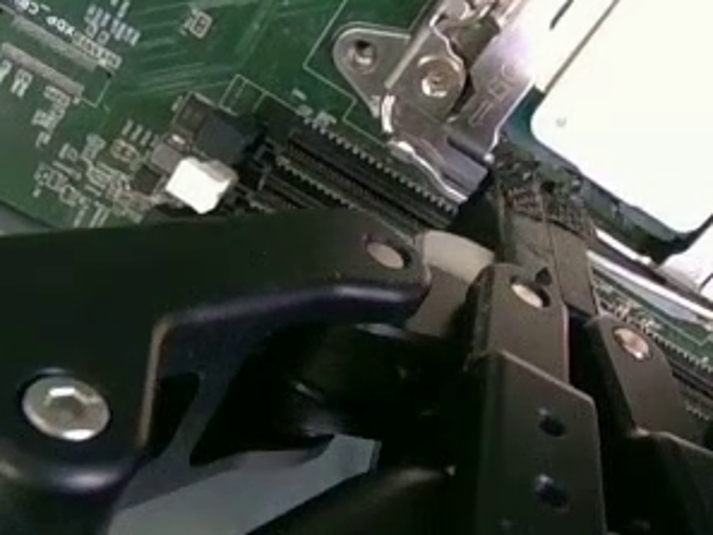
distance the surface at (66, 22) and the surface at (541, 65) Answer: roughly 0.080 metres
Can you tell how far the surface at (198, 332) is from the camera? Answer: roughly 0.089 metres
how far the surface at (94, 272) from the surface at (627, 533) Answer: roughly 0.058 metres
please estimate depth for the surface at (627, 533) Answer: roughly 0.095 metres
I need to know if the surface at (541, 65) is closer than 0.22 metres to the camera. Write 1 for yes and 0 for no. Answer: 1
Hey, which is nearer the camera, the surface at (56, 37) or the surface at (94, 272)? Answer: the surface at (94, 272)
